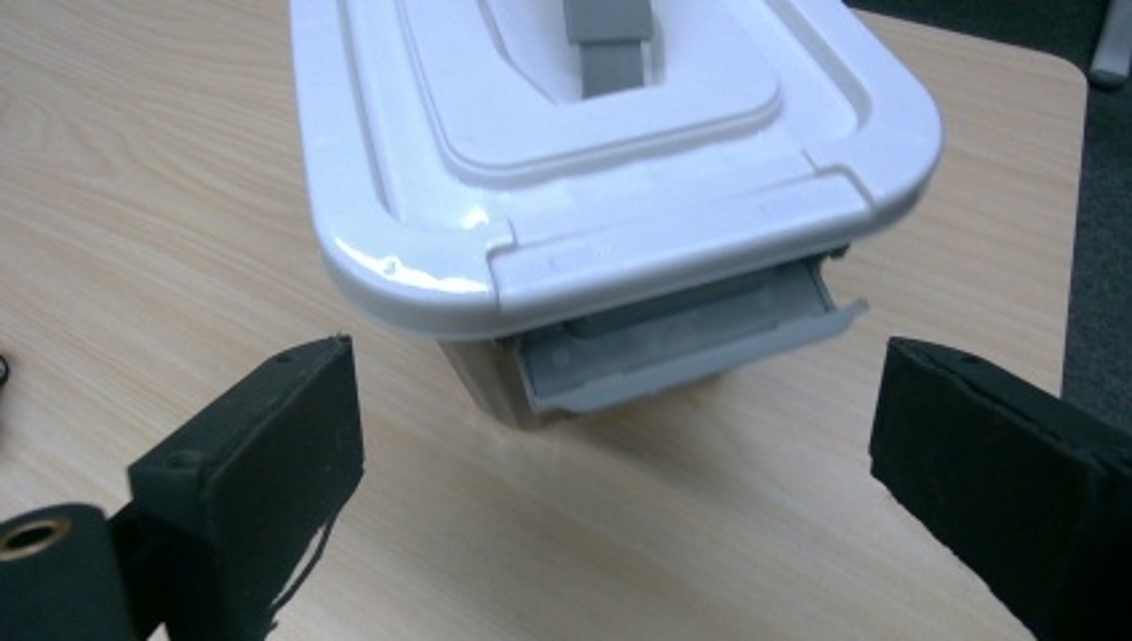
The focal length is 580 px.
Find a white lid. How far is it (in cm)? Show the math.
Pixel: (524, 206)
Endpoints: (308, 169), (930, 169)
Size in pixels = 930 - 308 = 622 px
True size ≈ 15.2 cm
Depth = focal length * true size / size in pixels = 580 * 15.2 / 622 = 14.2 cm
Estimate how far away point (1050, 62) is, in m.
0.377
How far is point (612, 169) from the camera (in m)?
0.152
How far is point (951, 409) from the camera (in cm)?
7.7
